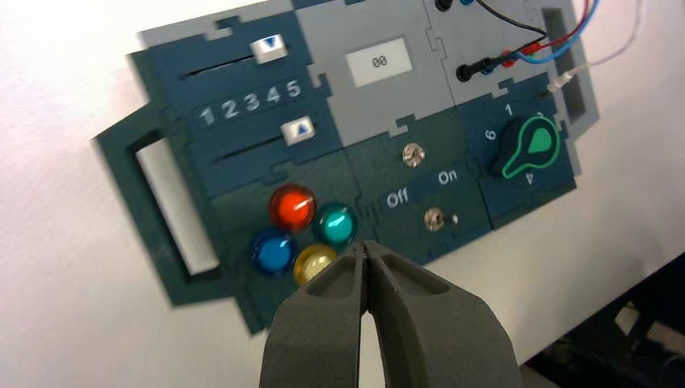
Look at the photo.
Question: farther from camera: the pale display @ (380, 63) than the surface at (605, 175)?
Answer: No

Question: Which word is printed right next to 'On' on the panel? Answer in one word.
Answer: Off

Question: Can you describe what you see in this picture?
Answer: A puzzle-like control panel with sliders, coloured buttons, switches, a knob and plugged-in cables lies on a pale surface, with dark gripper fingers in front of it.

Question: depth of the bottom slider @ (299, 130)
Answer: ~23.3 cm

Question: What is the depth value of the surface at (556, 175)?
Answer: ~31.3 cm

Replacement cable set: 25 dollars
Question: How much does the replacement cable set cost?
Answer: 25 dollars

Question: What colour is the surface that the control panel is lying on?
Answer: The surface is white.

